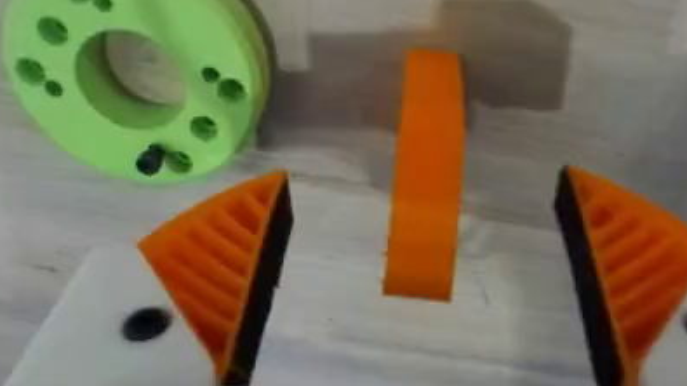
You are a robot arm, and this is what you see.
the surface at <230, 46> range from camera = 21.6 centimeters
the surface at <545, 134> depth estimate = 24.2 centimeters
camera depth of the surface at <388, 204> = 26.9 centimeters
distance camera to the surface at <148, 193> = 28.0 centimeters
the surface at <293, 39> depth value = 23.2 centimeters
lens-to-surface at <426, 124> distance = 19.0 centimeters
